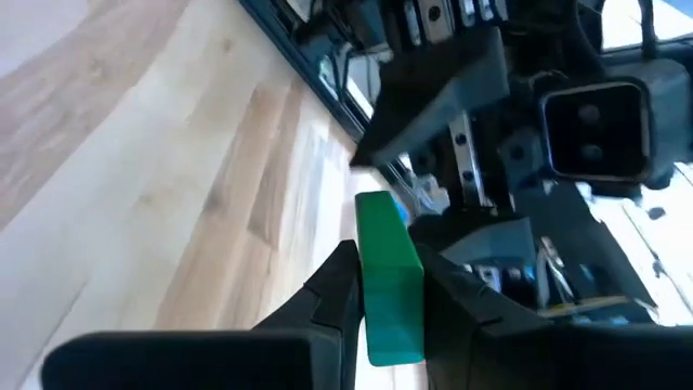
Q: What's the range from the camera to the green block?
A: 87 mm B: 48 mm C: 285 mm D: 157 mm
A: A
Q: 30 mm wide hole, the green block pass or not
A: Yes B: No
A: A
